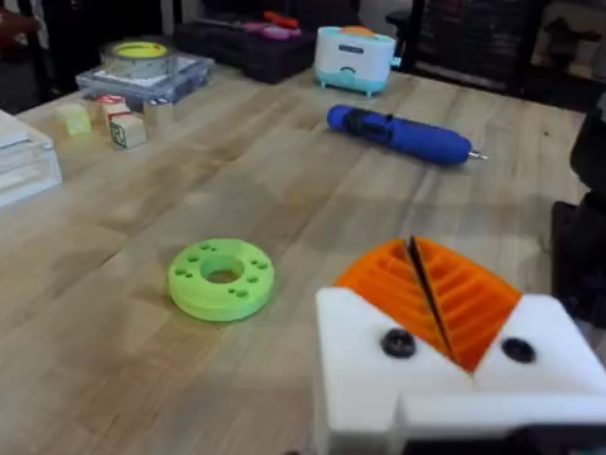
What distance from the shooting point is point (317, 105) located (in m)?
0.764

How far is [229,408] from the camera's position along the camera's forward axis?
30.8 centimetres

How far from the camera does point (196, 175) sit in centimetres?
54.7

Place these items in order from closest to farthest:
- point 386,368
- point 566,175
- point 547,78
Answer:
point 386,368 → point 566,175 → point 547,78

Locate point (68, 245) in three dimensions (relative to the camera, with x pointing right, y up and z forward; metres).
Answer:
(-0.217, -0.017, 0.424)

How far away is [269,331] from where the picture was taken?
365 millimetres

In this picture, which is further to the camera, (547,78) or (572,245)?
(547,78)

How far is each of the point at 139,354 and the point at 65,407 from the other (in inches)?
2.26

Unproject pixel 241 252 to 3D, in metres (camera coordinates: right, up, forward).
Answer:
(-0.055, -0.022, 0.410)

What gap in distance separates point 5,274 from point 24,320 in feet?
0.200

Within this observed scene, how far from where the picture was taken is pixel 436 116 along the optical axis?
771 millimetres

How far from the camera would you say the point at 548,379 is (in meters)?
0.107

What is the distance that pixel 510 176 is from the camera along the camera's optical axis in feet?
2.043

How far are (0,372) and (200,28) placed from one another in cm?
70.9

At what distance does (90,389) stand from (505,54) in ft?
5.969

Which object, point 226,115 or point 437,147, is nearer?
point 437,147

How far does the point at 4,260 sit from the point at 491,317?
1.356ft

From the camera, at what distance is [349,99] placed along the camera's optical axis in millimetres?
798

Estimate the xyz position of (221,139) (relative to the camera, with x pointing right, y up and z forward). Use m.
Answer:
(-0.111, 0.120, 0.628)

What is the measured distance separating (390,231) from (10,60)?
3564 millimetres

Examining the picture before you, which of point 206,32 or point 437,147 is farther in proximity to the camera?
point 206,32

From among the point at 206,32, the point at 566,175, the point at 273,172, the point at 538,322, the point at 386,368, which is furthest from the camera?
the point at 206,32

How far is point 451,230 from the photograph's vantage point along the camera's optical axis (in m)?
0.506
